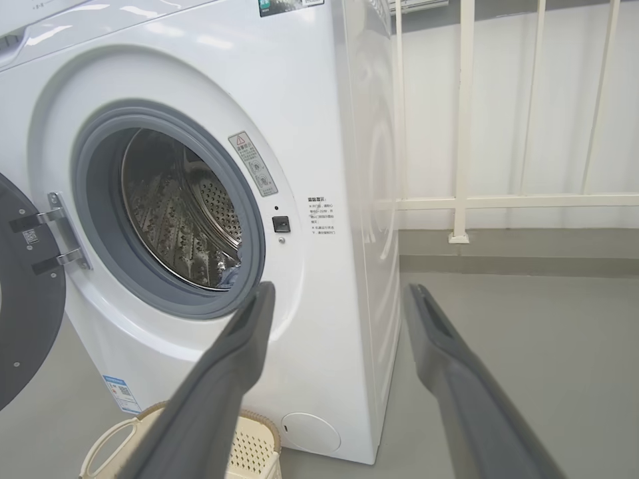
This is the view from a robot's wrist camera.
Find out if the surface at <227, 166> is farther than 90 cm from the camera no
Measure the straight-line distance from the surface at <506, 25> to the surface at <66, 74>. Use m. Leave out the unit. 1.218
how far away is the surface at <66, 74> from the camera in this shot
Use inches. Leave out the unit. 17.1
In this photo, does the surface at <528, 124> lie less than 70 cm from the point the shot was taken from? no
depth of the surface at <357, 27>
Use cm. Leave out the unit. 37.4
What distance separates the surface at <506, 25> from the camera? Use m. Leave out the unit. 1.066
